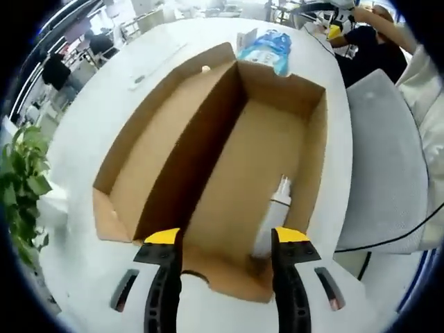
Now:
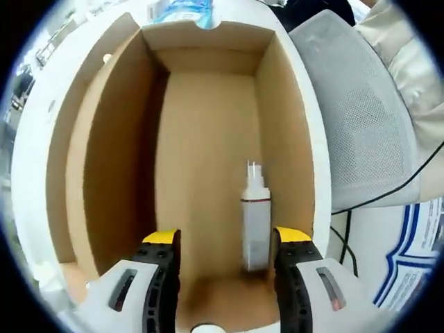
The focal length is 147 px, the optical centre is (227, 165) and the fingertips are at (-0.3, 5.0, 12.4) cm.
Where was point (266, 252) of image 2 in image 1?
[271, 246]
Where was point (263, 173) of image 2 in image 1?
[290, 187]
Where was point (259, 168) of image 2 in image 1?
[289, 182]
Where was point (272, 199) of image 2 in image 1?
[290, 206]
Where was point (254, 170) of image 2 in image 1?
[285, 182]
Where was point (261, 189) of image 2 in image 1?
[285, 197]
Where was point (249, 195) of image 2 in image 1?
[276, 197]
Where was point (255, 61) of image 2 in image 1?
[310, 108]
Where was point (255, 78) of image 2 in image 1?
[307, 121]
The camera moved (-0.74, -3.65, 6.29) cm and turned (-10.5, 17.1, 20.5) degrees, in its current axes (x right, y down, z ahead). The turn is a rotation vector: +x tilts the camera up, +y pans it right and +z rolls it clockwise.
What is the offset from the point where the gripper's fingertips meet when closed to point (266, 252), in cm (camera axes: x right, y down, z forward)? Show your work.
In image 1: (271, 246)
Lens distortion: too large to triangulate
Depth ≈ 13.1 cm
Right of the camera ≈ 4.1 cm
Down from the camera ≈ 9.3 cm
From the fingertips = (right, down, depth) - fingertips = (4.1, 9.3, 13.1) - (-0.3, 5.0, 12.4) = (4.4, 4.3, 0.7) cm
Between the fingers? no
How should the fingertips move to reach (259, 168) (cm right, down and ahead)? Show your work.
In image 1: (289, 182)
Lens distortion: small
With the camera's turn undone = (289, 182) rotated by (10.5, -17.1, -20.5) degrees = (240, 141)
Shift in y = 141 - 168 = -27 px
Pixels from centre = 141 - 165 = -24 px
Depth = (focal length * move down - pixels from centre * move ahead) / shift = (147 * (-3.65) - (-24) * 6.29) / (-27) = (-536.55 - (-150.96)) / (-27) = -385.59 / (-27) = 14.3 cm
Right of the camera = (x - centre x) * depth / focal length = (259 - 227) * 14.3 / 147 = 3.1 cm
Down from the camera = (y - centre y) * depth / focal length = (168 - 165) * 14.3 / 147 = 0.3 cm
From the fingertips = (right, down, depth) - fingertips = (3.1, 0.3, 14.3) - (-0.3, 5.0, 12.4) = (3.4, -4.7, 1.9) cm
Between the fingers? no
